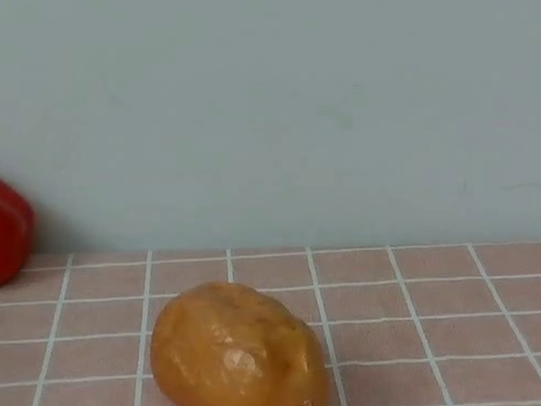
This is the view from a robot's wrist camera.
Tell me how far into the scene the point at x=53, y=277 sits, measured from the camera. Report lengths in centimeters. About 57 cm.
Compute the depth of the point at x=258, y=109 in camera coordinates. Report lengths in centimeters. Around 57 cm.
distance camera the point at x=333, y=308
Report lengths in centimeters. That's 53 cm.
